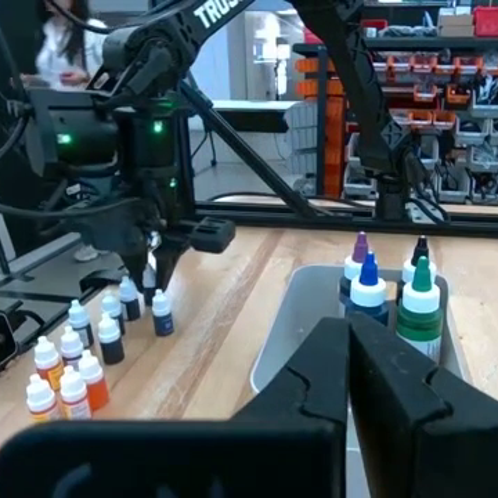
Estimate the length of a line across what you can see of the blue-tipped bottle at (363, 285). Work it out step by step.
Actual span ≈ 2.6 cm
Opposite edges: (351, 283), (385, 290)
Span in pixels = √((385 - 351)² + (290 - 283)²) = 35 px
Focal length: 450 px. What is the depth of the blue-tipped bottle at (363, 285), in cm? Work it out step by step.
Depth = focal length · actual span / span in pixels = 450 · 2.6 / 35 = 33.4 cm
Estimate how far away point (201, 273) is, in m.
0.600
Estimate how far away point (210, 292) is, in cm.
54.9
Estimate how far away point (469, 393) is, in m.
0.066
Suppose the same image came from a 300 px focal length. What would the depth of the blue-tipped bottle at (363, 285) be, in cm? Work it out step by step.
Depth = focal length · actual span / span in pixels = 300 · 2.6 / 35 = 22.3 cm
